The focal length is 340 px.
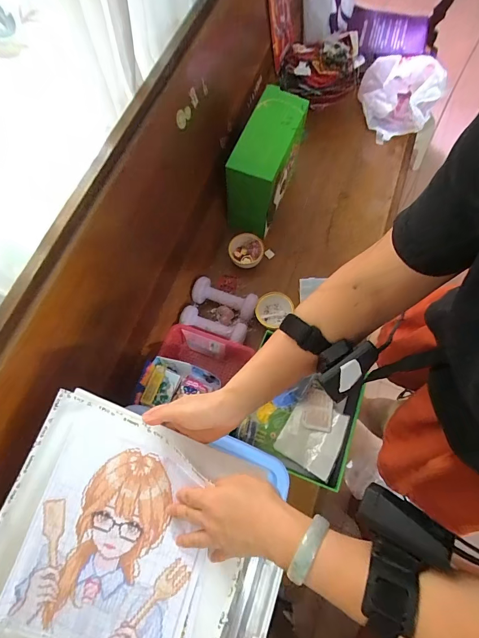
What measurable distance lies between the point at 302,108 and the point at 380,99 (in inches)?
18.21

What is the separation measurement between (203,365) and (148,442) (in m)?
0.503

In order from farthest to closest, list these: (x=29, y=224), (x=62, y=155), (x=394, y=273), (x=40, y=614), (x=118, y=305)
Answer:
(x=29, y=224) → (x=62, y=155) → (x=118, y=305) → (x=40, y=614) → (x=394, y=273)

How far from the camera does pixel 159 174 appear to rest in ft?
2.667

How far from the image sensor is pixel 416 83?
3.414 ft

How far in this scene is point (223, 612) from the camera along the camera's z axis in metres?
0.374

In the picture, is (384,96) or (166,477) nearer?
(166,477)

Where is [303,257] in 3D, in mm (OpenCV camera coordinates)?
(192, -187, 1018)

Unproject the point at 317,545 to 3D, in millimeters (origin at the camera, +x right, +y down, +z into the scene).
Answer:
(67, 194, 289)

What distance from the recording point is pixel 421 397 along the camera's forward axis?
540 millimetres

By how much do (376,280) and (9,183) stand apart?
0.906 m

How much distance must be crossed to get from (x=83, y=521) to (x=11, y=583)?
100mm

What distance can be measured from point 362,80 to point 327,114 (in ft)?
0.563

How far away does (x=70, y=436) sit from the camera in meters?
0.438

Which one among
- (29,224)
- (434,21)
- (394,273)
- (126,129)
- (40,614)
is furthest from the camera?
(434,21)

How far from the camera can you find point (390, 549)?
274mm

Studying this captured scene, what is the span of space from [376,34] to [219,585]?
5.296 ft

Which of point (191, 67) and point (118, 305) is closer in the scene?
point (118, 305)

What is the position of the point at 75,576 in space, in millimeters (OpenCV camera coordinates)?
(-189, 297, 389)

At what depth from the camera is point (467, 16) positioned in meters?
1.272

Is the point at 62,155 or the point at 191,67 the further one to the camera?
the point at 191,67

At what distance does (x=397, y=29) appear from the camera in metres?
1.200

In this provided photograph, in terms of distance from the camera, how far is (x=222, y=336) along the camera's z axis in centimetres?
86.6
